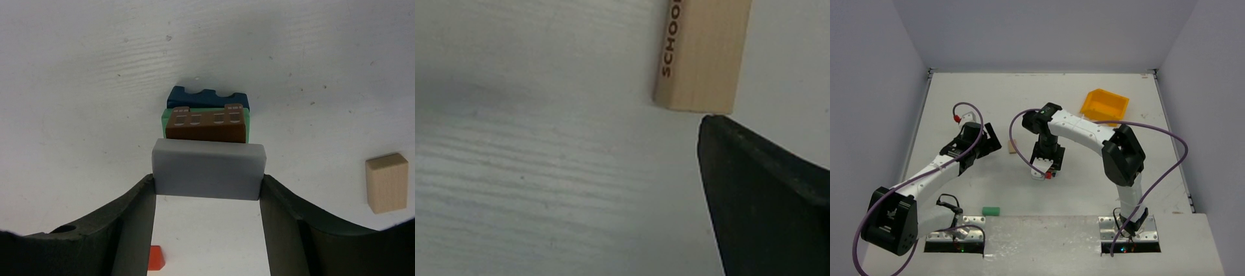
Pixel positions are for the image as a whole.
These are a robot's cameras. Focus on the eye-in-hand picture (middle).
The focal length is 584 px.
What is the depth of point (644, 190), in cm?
24.3
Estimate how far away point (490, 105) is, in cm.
21.8
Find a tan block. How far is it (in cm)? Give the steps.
Position in the image: (706, 36)
Opposite edges: (665, 31), (744, 44)
Size in the image = √((744 − 665)² + (44 − 31)²) = 80 px
Actual size ≈ 3.2 cm
Distance from the camera = focal length × actual size / size in the image = 584 × 3.2 / 80 = 23.4 cm
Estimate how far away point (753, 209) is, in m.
0.113
